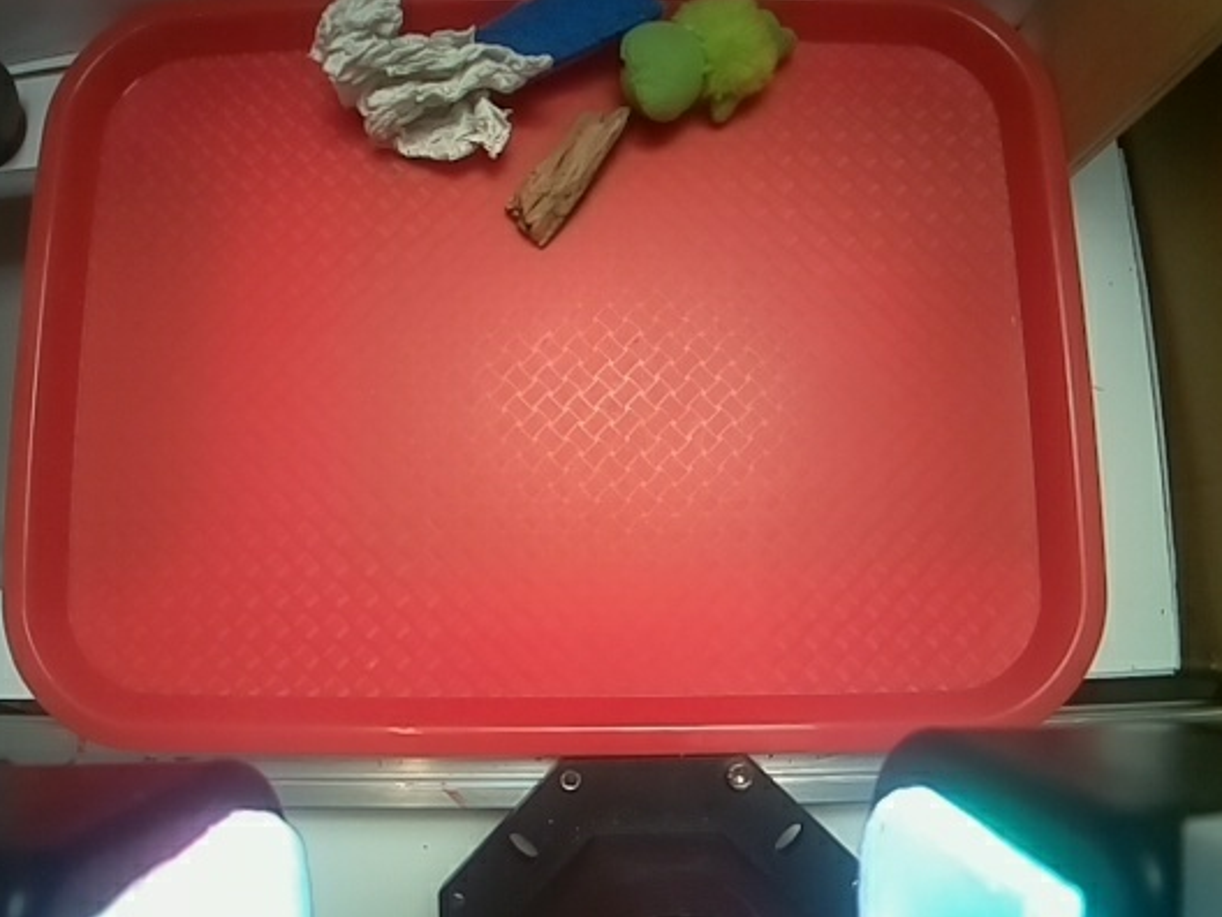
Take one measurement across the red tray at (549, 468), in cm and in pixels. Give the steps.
Real size ≈ 41.5 cm
Edges: (20, 377), (1086, 368)
Size in the image = sqrt((1086 - 20)^2 + (377 - 368)^2) = 1066 px
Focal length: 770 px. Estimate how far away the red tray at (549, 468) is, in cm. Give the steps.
Distance from the camera = focal length * real size / size in the image = 770 * 41.5 / 1066 = 30.0 cm
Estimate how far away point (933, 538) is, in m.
0.29
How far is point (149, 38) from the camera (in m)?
0.30
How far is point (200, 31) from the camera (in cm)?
30.5
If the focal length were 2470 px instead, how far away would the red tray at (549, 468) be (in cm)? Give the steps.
Distance from the camera = focal length * real size / size in the image = 2470 * 41.5 / 1066 = 96.2 cm
